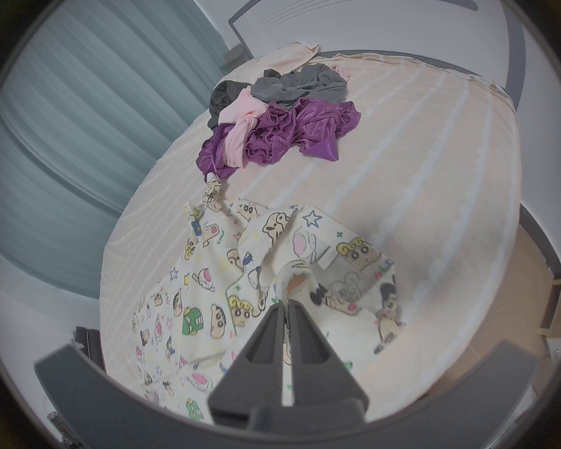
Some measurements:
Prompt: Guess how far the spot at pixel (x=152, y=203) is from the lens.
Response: 55.0 centimeters.

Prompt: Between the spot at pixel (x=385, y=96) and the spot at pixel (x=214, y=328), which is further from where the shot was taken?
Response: The spot at pixel (x=385, y=96).

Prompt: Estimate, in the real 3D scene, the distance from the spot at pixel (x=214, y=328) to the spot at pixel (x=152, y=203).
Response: 61.5 centimeters.

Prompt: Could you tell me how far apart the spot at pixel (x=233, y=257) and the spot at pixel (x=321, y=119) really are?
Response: 26.2 centimeters.

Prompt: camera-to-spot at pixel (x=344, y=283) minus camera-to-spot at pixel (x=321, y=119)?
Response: -6.8 centimeters.

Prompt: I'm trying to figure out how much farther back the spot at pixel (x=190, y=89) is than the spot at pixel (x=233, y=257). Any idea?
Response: 70.5 centimeters.

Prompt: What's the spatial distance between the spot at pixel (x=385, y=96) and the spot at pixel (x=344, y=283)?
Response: 40.9 centimeters.

